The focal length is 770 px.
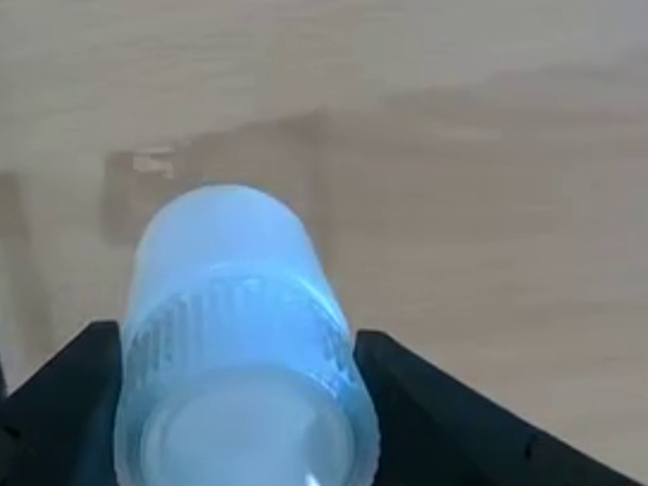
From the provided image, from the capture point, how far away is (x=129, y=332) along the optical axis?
0.096 metres

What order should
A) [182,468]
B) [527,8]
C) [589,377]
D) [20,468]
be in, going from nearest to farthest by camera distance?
[20,468], [182,468], [527,8], [589,377]

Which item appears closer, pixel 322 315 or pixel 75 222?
pixel 322 315

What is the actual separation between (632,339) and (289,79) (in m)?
0.101

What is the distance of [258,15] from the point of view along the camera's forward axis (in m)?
0.176

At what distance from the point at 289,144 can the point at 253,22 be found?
29mm

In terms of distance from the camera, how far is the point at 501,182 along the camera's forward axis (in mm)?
187

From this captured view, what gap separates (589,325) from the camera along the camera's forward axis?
0.643 feet

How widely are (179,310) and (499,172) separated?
4.44 inches

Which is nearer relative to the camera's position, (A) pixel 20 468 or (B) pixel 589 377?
(A) pixel 20 468

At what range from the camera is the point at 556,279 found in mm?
193

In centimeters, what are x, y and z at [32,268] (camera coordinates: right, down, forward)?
(-7.4, 0.6, 18.6)

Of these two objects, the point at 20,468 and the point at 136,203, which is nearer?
the point at 20,468

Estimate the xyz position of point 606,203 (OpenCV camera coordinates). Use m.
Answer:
(0.063, -0.009, 0.190)

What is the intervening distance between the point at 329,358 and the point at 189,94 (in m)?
0.107

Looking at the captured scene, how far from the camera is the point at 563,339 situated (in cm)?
19.6

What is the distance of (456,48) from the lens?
0.180 meters

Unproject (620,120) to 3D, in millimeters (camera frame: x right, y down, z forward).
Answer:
(64, -27, 185)

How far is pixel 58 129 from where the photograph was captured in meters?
0.179

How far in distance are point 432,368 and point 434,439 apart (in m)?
0.018

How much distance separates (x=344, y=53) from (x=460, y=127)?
3.1 centimetres

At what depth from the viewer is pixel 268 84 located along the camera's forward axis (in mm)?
179

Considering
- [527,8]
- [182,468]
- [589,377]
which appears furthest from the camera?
[589,377]
